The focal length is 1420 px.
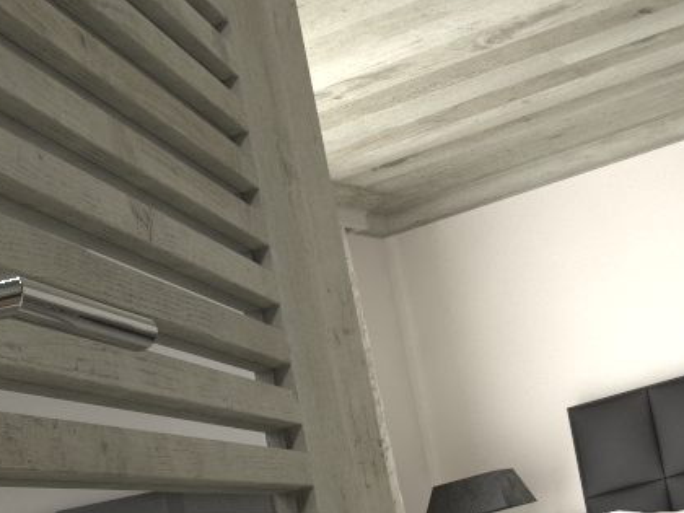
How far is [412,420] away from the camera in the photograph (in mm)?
7052

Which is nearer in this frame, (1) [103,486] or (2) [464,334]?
(1) [103,486]

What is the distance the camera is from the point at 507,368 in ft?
22.5

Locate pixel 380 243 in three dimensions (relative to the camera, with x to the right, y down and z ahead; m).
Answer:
(0.19, -0.06, 7.27)

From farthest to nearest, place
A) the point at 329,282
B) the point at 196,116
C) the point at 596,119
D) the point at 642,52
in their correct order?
the point at 596,119 > the point at 642,52 > the point at 329,282 > the point at 196,116

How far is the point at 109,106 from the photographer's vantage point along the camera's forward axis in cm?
131

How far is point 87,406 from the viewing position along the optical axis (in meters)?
1.12

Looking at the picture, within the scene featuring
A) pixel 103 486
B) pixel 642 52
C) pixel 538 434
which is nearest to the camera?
pixel 103 486

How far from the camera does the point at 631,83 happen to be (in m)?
5.80

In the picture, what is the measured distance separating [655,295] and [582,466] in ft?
2.78

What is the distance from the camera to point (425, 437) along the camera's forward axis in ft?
23.2

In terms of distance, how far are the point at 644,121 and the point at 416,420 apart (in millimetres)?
1857

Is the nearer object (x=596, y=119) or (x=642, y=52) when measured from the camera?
(x=642, y=52)

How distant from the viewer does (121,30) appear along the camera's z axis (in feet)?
4.35

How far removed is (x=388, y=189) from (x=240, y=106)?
5.16 m

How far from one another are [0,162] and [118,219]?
7.4 inches

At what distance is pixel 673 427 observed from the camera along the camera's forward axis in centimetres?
621

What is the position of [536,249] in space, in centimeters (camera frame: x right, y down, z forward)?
(90, -3, 681)

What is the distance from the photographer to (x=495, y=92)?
5632 mm

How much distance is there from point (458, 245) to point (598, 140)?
919 mm

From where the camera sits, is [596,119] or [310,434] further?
[596,119]

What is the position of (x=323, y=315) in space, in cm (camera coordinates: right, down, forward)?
(-2, 7, 178)

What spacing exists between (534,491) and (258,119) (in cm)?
525
